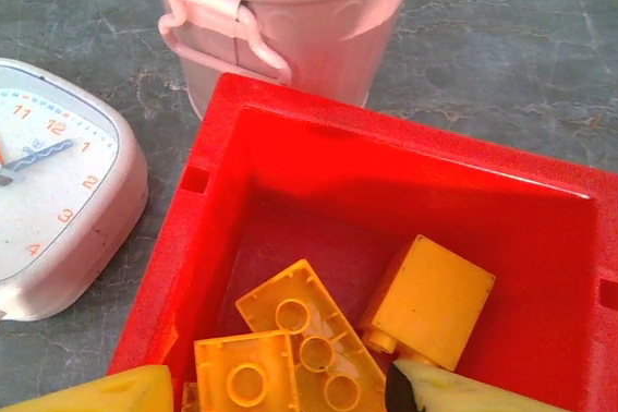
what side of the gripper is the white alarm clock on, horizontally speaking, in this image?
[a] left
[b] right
[a]
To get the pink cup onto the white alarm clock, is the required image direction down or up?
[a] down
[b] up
[a]
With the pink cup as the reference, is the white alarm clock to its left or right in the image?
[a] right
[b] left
[b]
